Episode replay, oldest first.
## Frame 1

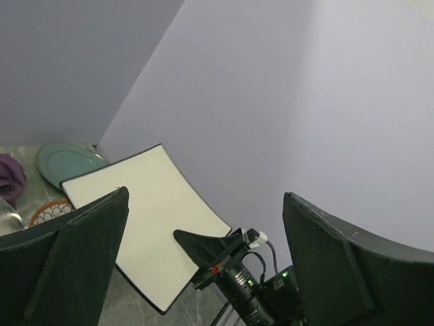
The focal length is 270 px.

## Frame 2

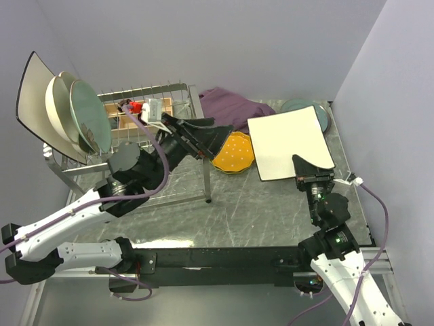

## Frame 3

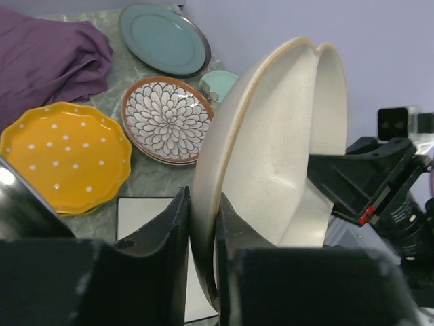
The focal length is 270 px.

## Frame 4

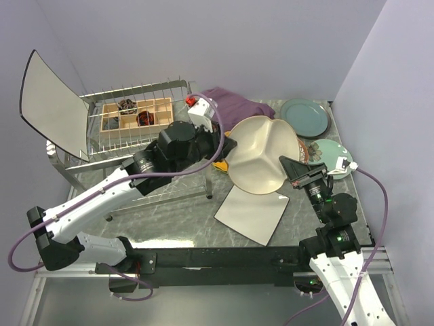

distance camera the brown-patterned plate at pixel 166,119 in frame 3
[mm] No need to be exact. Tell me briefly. It's about 573 mm away.
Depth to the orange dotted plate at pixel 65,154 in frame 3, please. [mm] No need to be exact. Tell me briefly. About 445 mm from the camera.
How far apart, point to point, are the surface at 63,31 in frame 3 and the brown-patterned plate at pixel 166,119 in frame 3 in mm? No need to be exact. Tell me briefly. My estimate is 244 mm.
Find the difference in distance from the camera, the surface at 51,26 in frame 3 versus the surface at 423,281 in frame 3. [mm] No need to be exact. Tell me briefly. About 190 mm.
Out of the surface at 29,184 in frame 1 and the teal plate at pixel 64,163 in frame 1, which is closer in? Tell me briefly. The surface at 29,184 in frame 1, by the look of it.
